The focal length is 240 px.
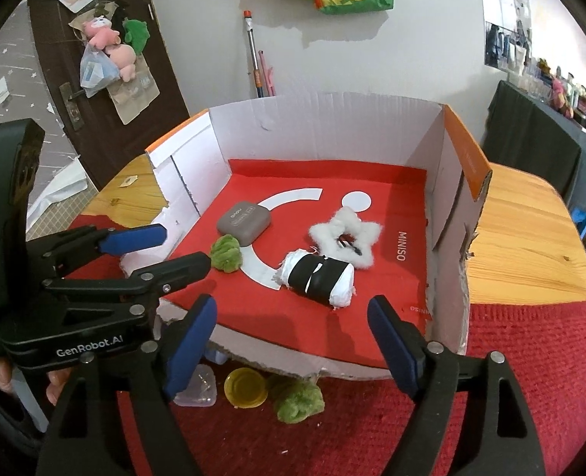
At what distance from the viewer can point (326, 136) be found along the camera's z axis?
0.247 meters

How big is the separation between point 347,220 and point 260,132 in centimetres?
15.4

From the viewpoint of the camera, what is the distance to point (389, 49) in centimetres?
76.5

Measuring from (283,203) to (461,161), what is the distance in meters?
0.192

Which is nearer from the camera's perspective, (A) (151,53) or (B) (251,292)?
(B) (251,292)

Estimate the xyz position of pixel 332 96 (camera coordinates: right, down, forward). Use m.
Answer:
(0.041, -0.145, 0.213)

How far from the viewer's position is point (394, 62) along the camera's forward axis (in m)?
0.808

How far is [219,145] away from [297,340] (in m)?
0.263

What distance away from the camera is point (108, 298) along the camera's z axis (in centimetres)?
8.8

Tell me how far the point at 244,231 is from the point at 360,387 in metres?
0.170

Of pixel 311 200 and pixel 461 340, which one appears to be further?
pixel 311 200

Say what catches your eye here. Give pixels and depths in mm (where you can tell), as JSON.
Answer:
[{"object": "cardboard box", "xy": [330, 127], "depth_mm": 237}, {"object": "yellow lid", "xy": [246, 386], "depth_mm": 142}, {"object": "red cloth", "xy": [524, 375]}, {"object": "green pompom", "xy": [300, 404], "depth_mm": 113}, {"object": "wooden desk", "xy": [524, 235]}]

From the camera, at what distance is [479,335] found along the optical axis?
134mm

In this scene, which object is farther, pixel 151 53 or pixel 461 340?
pixel 151 53

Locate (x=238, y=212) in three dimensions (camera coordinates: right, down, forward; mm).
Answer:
(-58, -27, 247)

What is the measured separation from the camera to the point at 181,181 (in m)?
0.250

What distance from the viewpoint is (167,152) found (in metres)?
0.216

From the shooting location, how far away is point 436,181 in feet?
0.727
